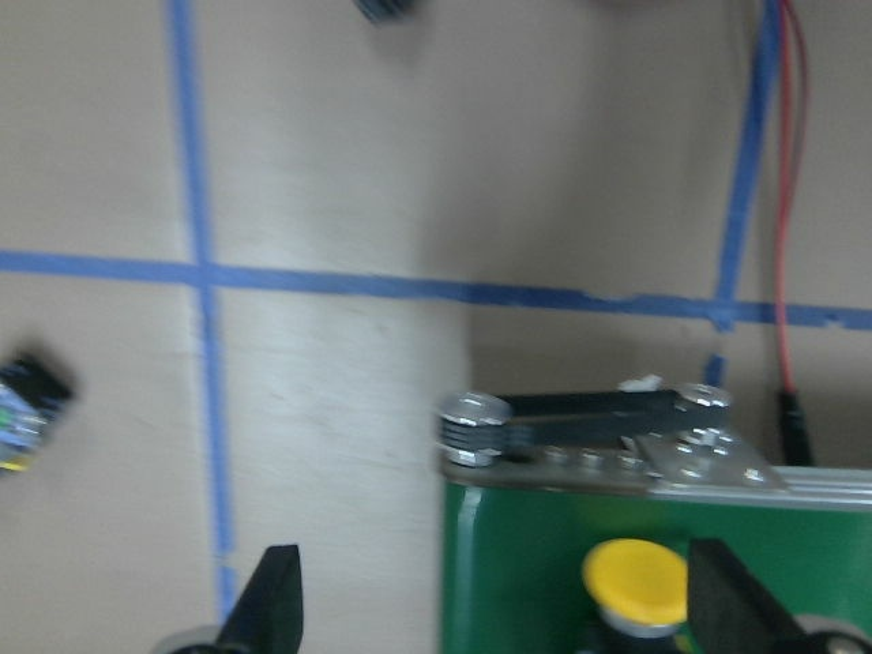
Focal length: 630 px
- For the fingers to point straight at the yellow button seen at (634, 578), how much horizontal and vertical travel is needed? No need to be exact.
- Right 60 millimeters, down 44 millimeters
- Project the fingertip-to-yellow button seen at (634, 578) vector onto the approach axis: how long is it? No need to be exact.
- 71 millimeters
